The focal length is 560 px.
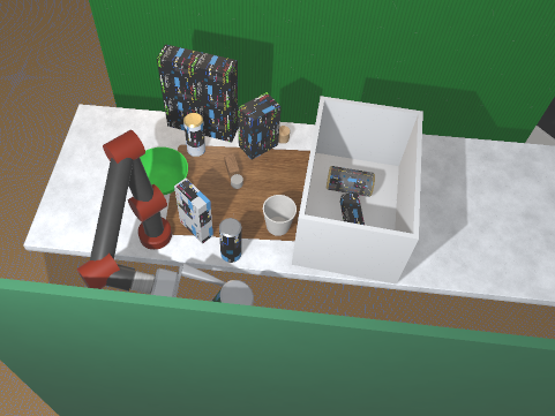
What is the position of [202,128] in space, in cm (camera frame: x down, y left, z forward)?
(-21.7, 20.4, 152.2)

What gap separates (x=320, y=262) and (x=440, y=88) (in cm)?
86.5

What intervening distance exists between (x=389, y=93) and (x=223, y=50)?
1.931 ft

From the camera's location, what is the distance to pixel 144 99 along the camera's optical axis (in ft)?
6.779

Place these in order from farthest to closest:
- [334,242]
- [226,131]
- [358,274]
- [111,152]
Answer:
[226,131] → [358,274] → [334,242] → [111,152]

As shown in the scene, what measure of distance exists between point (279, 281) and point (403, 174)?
1050mm

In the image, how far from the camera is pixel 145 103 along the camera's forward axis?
2082 millimetres

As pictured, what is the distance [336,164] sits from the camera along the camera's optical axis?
161.1cm

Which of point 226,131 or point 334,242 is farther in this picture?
point 226,131

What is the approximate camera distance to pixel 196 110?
1.563 meters

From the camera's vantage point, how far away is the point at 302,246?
134.5cm

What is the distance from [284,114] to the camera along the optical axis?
2078mm

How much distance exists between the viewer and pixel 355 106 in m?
1.451

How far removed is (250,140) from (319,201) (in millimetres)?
249

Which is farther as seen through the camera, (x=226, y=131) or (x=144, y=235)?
(x=226, y=131)

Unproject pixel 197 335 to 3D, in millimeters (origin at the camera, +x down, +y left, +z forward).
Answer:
(251, 157, 1114)

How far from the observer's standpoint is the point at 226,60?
4.735 ft
